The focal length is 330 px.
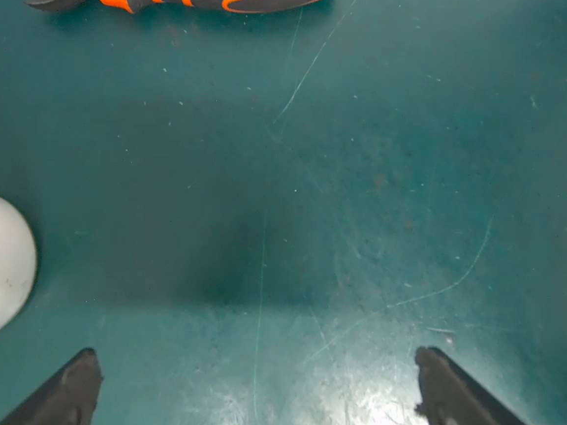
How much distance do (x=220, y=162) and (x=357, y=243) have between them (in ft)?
0.243

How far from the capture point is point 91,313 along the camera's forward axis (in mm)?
149

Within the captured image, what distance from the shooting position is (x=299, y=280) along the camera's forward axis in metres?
0.157

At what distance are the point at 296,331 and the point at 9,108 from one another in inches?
6.71

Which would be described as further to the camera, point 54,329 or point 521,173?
point 521,173

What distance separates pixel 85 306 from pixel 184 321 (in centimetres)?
4.6

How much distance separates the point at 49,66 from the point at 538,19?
248mm

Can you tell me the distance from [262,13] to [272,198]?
0.084 metres

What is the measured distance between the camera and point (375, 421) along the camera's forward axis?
0.517 ft

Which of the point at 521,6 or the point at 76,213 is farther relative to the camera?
the point at 521,6

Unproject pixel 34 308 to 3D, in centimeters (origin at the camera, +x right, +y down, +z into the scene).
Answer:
(-11.5, 4.1, 14.7)

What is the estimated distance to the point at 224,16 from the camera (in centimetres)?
15.9

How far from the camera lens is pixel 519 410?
0.535ft

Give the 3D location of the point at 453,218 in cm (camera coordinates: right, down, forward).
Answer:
(8.0, 0.2, 16.4)

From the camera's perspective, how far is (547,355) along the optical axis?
6.51 inches

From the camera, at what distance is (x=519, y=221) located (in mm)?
167

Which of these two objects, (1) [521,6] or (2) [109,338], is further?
(1) [521,6]

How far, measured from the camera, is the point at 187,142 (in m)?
0.156

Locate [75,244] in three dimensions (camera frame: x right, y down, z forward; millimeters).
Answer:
(-98, 14, 150)

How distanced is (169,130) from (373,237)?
4.28 inches

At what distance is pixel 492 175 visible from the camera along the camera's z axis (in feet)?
0.548
